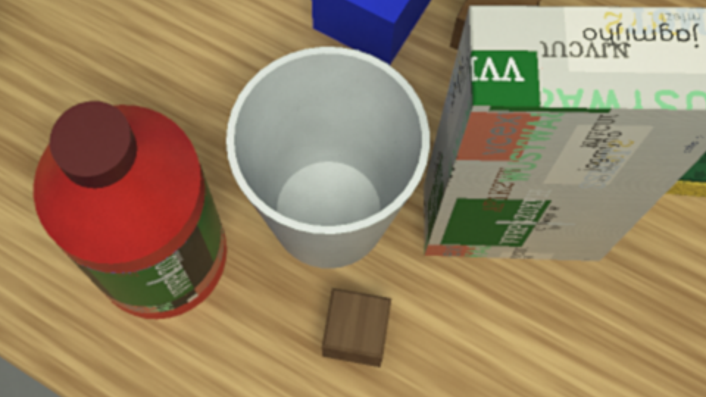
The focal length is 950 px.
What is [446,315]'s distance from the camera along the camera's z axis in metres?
0.47

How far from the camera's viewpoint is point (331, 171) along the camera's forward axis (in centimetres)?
49.2

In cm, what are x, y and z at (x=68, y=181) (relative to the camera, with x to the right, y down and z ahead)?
(-10.8, -0.6, 35.2)

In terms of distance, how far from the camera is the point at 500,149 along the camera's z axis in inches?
13.68

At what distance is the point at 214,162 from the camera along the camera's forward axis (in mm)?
497

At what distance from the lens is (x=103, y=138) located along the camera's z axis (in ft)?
1.11

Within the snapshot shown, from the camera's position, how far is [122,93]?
1.670 ft

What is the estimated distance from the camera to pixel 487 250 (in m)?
0.47

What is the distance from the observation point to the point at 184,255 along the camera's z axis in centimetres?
39.9

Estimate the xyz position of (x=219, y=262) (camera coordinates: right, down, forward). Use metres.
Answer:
(-0.065, 0.031, 0.462)

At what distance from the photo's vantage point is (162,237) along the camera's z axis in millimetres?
371
